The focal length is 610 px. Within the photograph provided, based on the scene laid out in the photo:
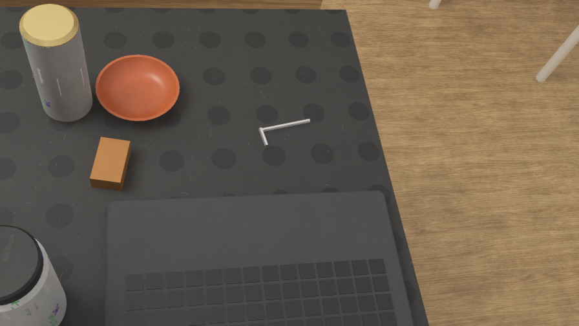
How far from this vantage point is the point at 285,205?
25.70 inches

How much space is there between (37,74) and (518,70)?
4.886 ft

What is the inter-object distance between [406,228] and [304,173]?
0.80m

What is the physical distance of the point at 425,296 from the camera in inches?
53.44

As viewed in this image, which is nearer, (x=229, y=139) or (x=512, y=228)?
(x=229, y=139)

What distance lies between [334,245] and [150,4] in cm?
50.7

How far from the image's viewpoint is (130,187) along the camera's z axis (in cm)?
64.5

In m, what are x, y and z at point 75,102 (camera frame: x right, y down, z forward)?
(-0.227, -0.064, 0.643)

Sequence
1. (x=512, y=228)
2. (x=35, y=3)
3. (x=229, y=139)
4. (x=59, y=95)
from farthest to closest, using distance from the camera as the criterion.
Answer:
(x=512, y=228) → (x=35, y=3) → (x=229, y=139) → (x=59, y=95)

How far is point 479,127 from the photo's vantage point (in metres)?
1.63

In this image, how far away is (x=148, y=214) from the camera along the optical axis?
2.036 ft

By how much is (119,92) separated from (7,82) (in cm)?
12.3

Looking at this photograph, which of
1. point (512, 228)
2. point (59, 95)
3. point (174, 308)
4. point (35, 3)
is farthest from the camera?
point (512, 228)

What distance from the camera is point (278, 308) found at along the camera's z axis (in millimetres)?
594

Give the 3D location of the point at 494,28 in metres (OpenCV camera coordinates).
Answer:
(0.620, -0.405, 1.830)

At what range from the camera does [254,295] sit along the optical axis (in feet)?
1.96

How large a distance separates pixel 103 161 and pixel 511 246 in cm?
112.2

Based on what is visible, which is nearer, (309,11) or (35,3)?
(309,11)

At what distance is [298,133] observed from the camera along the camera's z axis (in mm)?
717

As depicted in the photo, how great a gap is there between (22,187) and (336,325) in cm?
34.9

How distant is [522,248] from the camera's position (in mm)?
1464

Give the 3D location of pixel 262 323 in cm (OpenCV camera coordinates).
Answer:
(-2.6, 15.4, 58.4)
